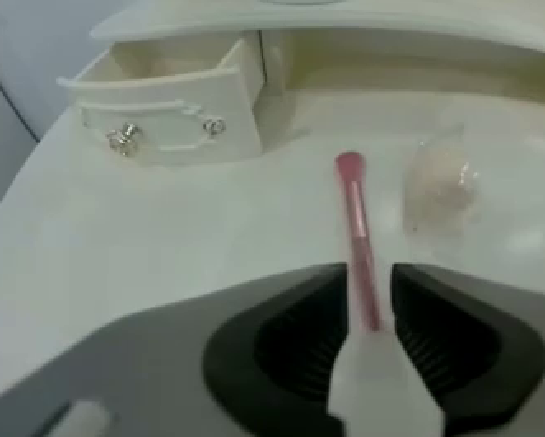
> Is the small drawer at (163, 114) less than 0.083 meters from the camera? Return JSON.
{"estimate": false}
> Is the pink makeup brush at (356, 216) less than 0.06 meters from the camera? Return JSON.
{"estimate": false}
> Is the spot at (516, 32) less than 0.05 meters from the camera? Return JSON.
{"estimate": false}
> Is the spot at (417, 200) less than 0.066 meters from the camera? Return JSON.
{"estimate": false}
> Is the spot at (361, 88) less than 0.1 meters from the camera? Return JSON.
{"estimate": false}
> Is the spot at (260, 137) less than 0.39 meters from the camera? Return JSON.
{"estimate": true}
